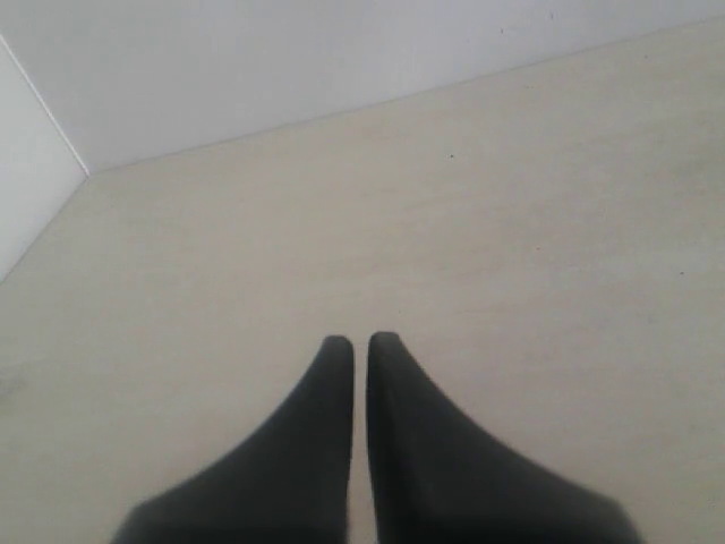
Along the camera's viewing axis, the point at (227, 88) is 63.9 cm out.
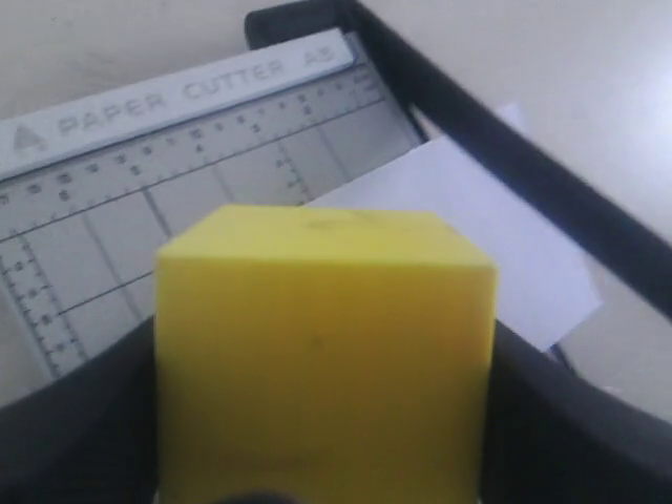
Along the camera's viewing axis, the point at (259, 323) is 8.0 cm out.
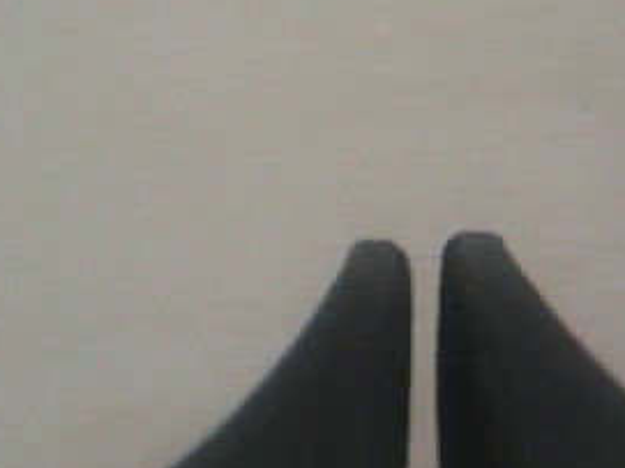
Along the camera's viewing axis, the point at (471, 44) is 42.7 cm out.
